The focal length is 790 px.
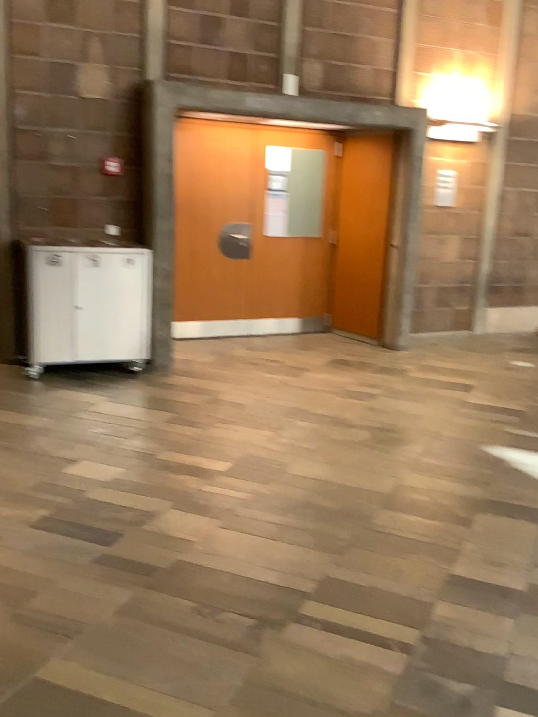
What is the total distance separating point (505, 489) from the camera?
163 inches

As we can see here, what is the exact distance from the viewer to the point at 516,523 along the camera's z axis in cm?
373

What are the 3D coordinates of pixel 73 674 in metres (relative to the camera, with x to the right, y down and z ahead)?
(-0.61, 0.99, 2.49)

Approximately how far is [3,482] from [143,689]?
1902 mm

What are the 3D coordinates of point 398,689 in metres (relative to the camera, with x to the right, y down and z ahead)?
(0.41, 1.05, 2.48)

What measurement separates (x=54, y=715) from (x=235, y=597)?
85cm

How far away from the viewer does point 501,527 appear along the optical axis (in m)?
3.68

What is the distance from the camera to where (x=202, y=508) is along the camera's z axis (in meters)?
3.79

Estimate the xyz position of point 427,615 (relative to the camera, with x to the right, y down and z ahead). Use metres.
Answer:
(0.59, 0.96, 2.91)

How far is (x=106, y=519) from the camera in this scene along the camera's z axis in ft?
11.9

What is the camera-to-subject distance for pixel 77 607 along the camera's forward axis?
2.87m

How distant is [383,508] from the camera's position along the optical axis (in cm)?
386

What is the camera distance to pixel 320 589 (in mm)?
3065

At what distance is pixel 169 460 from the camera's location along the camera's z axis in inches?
174
